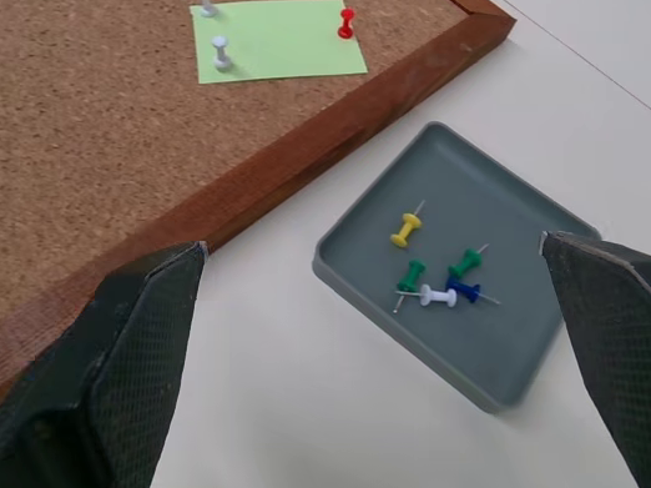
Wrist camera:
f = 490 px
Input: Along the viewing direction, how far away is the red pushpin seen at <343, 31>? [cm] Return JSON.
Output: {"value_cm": 23.8}
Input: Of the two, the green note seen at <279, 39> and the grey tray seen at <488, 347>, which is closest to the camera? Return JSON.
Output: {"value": "grey tray"}
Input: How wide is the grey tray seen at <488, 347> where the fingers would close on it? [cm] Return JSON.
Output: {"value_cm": 9.4}
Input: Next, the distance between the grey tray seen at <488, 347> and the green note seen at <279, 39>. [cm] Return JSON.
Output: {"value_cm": 16.2}
